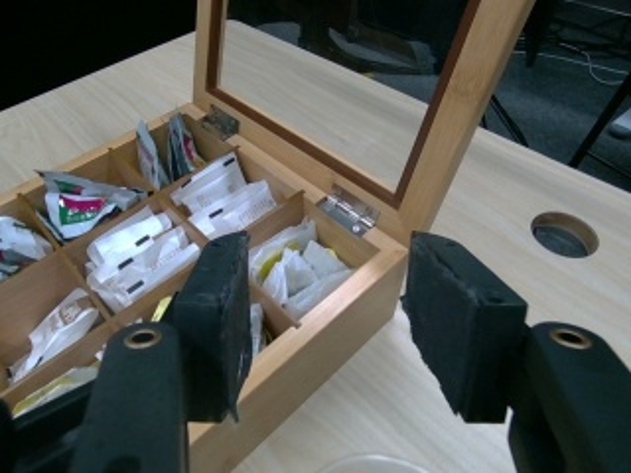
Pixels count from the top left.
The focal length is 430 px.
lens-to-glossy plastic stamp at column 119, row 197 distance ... not visible
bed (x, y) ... not in frame
